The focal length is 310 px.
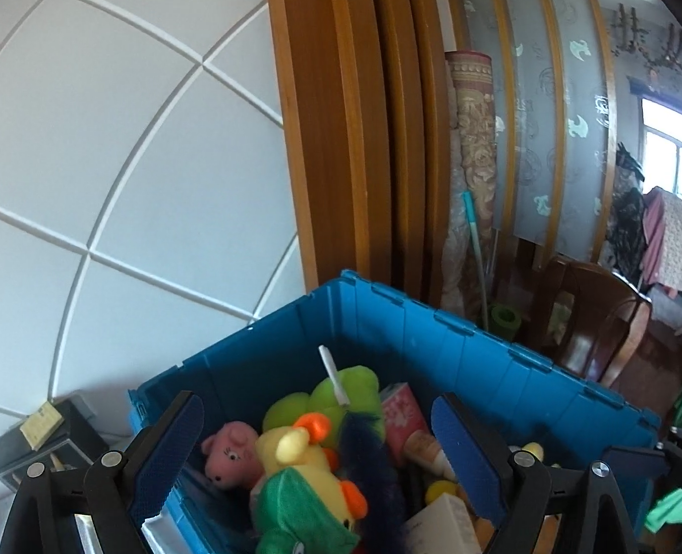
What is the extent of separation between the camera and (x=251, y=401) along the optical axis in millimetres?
443

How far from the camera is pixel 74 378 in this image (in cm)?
43.7

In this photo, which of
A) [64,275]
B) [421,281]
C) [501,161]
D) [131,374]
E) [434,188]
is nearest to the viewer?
[64,275]

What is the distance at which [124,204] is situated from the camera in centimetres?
45.1

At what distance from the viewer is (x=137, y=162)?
0.44 metres

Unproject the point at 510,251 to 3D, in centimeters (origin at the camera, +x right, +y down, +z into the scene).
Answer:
(78.4, -13.2, 126.2)

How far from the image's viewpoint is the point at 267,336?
0.45 meters

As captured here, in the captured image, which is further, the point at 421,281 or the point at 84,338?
the point at 421,281

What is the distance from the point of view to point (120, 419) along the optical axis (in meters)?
0.53

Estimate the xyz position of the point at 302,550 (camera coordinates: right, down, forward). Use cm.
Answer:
(-2.7, 21.9, 17.1)

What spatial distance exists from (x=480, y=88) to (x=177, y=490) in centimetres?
120.3

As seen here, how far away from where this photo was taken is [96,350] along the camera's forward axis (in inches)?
18.54

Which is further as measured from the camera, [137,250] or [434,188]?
[434,188]

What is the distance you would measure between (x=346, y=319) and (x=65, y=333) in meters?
0.57

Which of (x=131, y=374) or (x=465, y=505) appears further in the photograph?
(x=131, y=374)

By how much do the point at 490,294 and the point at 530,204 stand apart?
1.509ft

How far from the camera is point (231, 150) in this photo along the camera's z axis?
1.856 feet

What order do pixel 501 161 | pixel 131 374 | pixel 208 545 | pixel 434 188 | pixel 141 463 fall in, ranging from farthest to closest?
1. pixel 501 161
2. pixel 434 188
3. pixel 131 374
4. pixel 208 545
5. pixel 141 463

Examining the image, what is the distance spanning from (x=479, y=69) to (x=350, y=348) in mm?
974

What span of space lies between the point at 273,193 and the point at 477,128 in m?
0.72

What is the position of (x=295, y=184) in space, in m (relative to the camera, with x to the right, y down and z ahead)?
(-0.091, -0.192, 0.608)

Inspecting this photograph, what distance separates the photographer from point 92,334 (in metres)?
0.46

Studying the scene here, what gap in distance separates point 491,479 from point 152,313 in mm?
652
